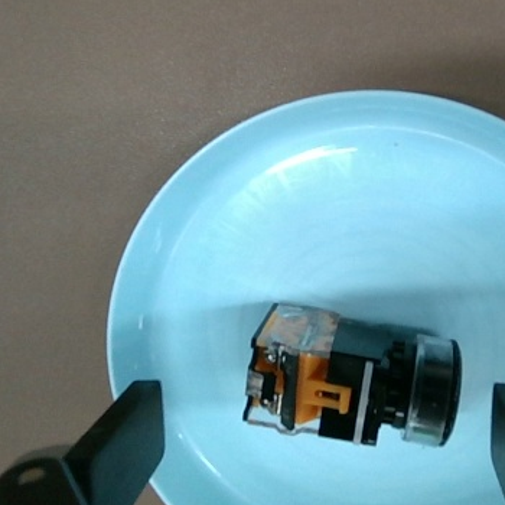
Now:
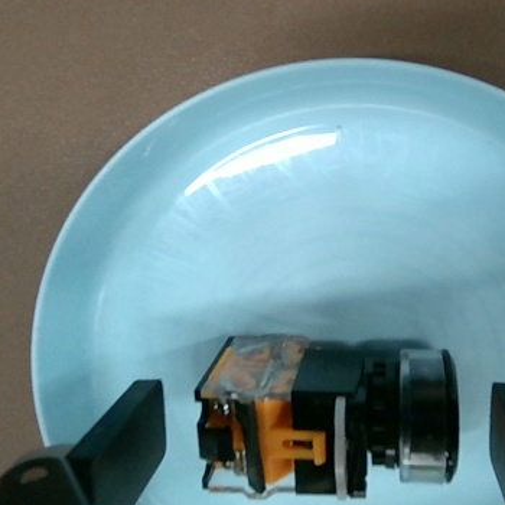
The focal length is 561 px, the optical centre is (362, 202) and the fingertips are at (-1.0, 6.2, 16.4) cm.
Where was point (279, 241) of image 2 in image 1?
[328, 230]
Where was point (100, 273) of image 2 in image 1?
[175, 234]
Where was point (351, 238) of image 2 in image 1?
[388, 237]
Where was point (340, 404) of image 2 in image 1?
[369, 367]
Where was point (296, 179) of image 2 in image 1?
[352, 181]
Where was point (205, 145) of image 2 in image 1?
[281, 143]
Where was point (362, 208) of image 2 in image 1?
[402, 213]
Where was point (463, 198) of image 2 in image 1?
[486, 218]
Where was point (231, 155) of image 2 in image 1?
[302, 153]
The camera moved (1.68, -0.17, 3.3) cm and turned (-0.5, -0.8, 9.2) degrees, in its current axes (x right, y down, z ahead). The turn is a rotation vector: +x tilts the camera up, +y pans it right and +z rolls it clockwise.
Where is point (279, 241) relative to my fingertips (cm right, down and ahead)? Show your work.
Match in image 1: (328, 230)
Lens distortion: small
Corrected for the turn = (328, 230) rotated by (0.5, 0.8, -9.2) degrees = (340, 230)
Disparity in x = 340 − 279 = 61 px
Pixels from centre = 340 − 362 = -22 px
Depth = (focal length × move right − pixels from centre × move ahead) ÷ disparity = (561 × 1.68 − (-22) × 3.3) ÷ 61 = (942.48 − (-72.6)) ÷ 61 = 1015.08 ÷ 61 = 16.6 cm
Right of the camera = (x − centre x) × depth ÷ focal length = (279 − 362) × 16.6 ÷ 561 = -2.5 cm
Down from the camera = (y − centre y) × depth ÷ focal length = (241 − 202) × 16.6 ÷ 561 = 1.2 cm
Offset = (right, down, depth) − fingertips = (-2.5, 1.2, 16.6) − (-1.0, 6.2, 16.4) = (-1.5, -5.0, 0.2) cm
Is that point where the fingertips would close? no
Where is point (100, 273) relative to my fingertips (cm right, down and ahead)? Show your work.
Match in image 1: (175, 234)
Lens distortion: small
Corrected for the turn = (175, 234) rotated by (0.5, 0.8, -9.2) degrees = (191, 258)
Disparity in x = 191 − 100 = 91 px
Pixels from centre = 191 − 362 = -171 px
Depth = (focal length × move right − pixels from centre × move ahead) ÷ disparity = (561 × 1.68 − (-171) × 3.3) ÷ 91 = (942.48 − (-564.3)) ÷ 91 = 1506.78 ÷ 91 = 16.6 cm
Right of the camera = (x − centre x) × depth ÷ focal length = (100 − 362) × 16.6 ÷ 561 = -7.8 cm
Down from the camera = (y − centre y) × depth ÷ focal length = (273 − 202) × 16.6 ÷ 561 = 2.1 cm
Offset = (right, down, depth) − fingertips = (-7.8, 2.1, 16.6) − (-1.0, 6.2, 16.4) = (-6.8, -4.1, 0.2) cm
Is that point where the fingertips would close? no
